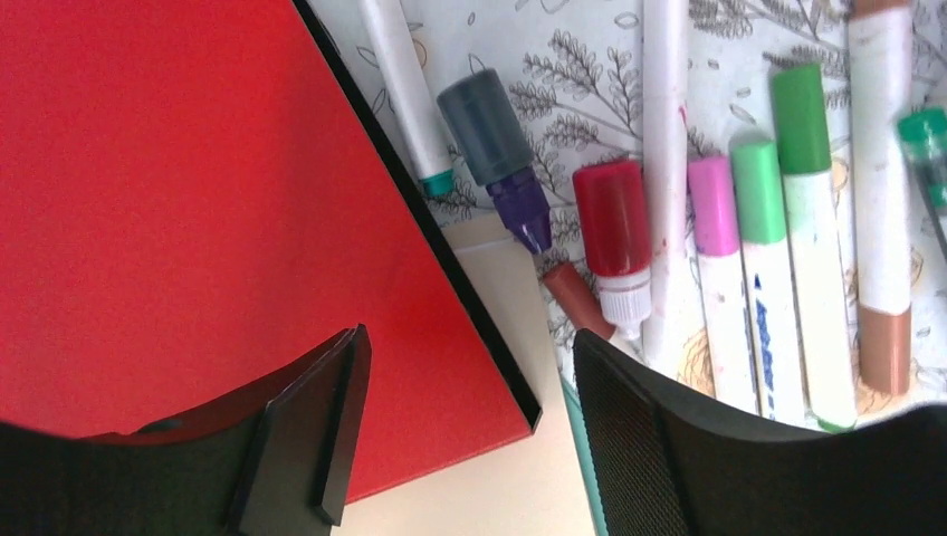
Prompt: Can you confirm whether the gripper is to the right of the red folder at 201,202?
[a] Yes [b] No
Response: [a] Yes

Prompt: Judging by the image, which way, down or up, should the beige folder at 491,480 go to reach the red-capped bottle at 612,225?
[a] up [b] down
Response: [a] up

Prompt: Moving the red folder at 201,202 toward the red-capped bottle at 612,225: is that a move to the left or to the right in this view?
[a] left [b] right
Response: [b] right

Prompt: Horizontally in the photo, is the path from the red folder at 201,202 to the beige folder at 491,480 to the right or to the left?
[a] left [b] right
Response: [b] right

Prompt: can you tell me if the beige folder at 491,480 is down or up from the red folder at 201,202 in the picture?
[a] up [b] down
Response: [b] down

